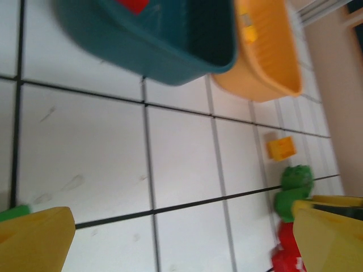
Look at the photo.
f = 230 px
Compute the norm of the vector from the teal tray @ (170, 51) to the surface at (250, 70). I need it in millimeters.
128 millimeters.
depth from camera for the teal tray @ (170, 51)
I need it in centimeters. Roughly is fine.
16 centimeters.
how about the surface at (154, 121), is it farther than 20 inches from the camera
No.
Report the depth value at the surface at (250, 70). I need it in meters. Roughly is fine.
0.25 meters.
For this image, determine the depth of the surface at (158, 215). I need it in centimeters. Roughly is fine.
20 centimeters.
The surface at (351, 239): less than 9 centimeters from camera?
Yes.
